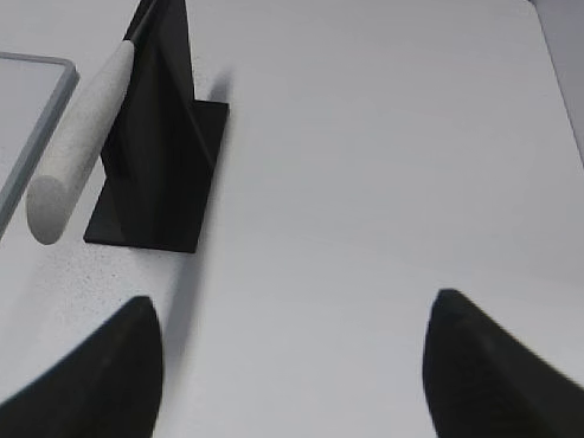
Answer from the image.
Prompt: Compute the depth of the handle located at (82, 140) in camera coordinates. Answer in inches. No need to be exact. Say it as you would aloud.
Response: Eleven inches.

Prompt: Point (87, 264) is how far from the camera in inches? No need to be exact. Say it as you would aloud.
Response: Sixteen inches.

Prompt: What is the direct line distance between the handle located at (82, 140) and point (87, 264) in inches? No need to be exact. Say it as you would aloud.
Response: Six inches.

Prompt: Tell me how far it is between point (168, 408) and point (238, 162). Answer in inches. No need to be exact. Say it as you would aloud.
Response: Eight inches.

Prompt: Please determine whether point (519, 91) is closer to the camera than point (168, 408). True or false?
Response: False.

Prompt: Next, the distance between point (404, 204) and point (519, 91). Answer in inches. No need to be exact. Say it as you would aloud.
Response: Seven inches.

Prompt: Report the depth value at point (455, 266). Answer in inches. No need to be exact. Say it as you would aloud.
Response: Sixteen inches.

